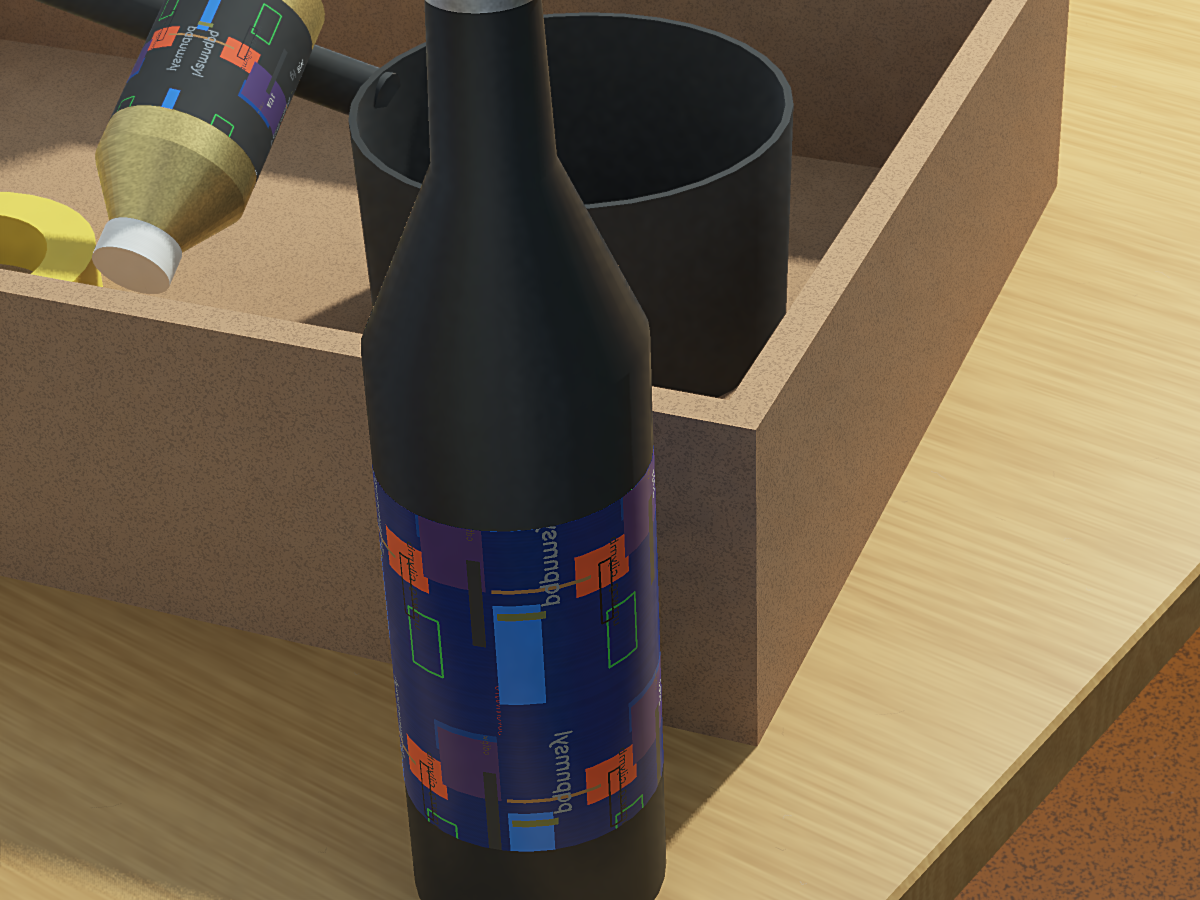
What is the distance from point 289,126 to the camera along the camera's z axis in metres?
1.207

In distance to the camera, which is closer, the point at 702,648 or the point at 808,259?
the point at 702,648

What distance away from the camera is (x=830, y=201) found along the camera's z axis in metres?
1.127

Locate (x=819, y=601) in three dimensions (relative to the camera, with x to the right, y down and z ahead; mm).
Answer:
(73, 51, 872)

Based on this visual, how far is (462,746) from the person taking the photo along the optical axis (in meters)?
0.719

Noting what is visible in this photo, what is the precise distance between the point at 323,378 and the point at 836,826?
8.29 inches

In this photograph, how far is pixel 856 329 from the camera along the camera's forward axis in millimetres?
854

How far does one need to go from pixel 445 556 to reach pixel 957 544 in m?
0.287

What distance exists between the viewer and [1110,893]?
2031mm

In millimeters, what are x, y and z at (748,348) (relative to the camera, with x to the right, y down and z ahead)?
(57, -39, 1001)

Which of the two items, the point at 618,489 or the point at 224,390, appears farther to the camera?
the point at 224,390

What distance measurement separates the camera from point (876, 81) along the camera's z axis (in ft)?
3.704

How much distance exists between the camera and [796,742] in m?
0.831

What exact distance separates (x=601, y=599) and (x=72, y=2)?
48.1cm

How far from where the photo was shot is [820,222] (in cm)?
111.1

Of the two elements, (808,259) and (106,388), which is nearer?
(106,388)

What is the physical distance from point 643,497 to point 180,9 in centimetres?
37.5
